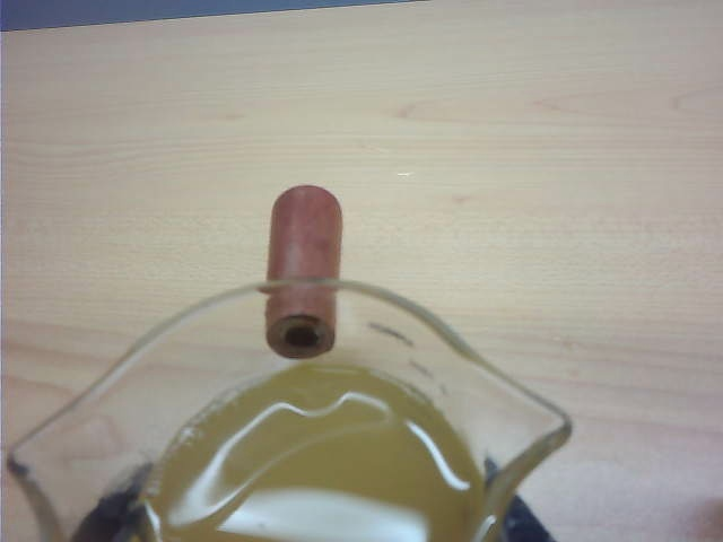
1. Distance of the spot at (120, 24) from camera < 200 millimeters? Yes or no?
No
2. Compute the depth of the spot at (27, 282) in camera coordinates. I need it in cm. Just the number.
18.8
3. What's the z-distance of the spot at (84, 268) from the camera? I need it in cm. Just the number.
19.1
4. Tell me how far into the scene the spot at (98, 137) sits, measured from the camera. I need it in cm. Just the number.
27.7
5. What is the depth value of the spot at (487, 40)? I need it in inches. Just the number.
12.9
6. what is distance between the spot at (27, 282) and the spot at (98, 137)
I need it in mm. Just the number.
119
